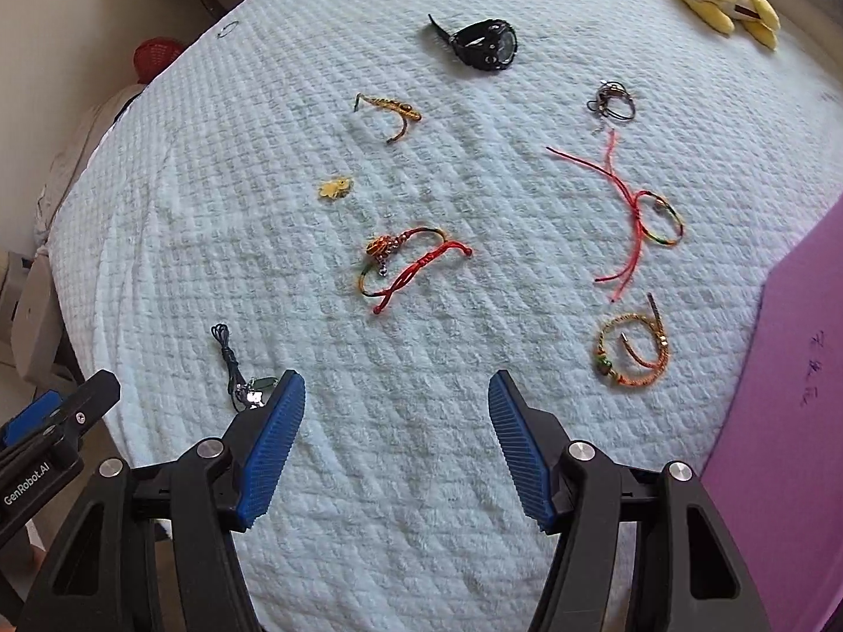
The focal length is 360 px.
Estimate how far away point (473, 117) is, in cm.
28.9
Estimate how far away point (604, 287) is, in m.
0.223
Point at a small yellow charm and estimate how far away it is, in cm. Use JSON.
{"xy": [334, 187], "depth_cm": 29.9}
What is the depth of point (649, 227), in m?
0.228
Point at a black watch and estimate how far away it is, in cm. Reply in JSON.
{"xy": [482, 44], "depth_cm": 28.5}
